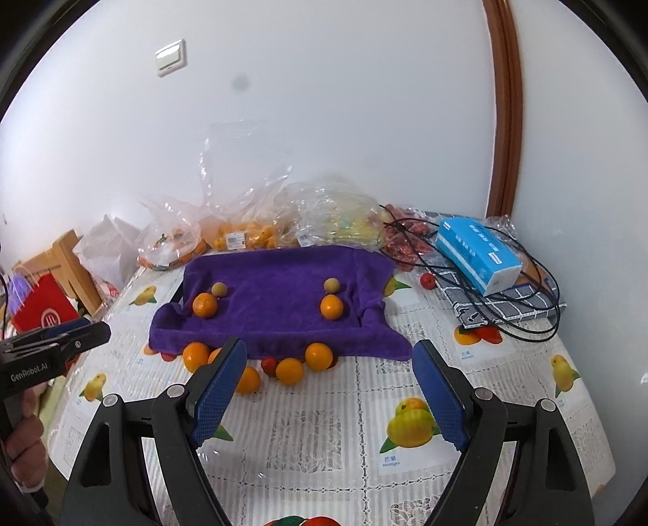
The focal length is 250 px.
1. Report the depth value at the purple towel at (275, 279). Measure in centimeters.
About 44.1 centimeters
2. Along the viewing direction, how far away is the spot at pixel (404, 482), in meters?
About 0.171 meters
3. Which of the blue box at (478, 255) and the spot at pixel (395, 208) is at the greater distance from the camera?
The spot at pixel (395, 208)
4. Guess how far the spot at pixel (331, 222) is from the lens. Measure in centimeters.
About 43.3 centimeters
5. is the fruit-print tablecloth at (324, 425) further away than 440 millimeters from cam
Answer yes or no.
No
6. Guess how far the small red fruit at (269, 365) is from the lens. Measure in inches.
About 11.1 inches
